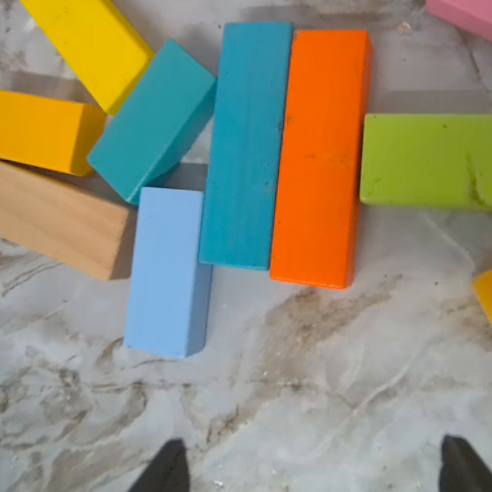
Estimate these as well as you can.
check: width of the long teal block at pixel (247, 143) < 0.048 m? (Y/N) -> Y
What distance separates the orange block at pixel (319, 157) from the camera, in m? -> 0.172 m
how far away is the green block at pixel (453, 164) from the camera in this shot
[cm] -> 15.9 cm
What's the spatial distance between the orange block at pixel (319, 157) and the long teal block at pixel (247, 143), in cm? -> 2.9 cm
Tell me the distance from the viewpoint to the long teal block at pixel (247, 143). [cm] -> 18.0 cm
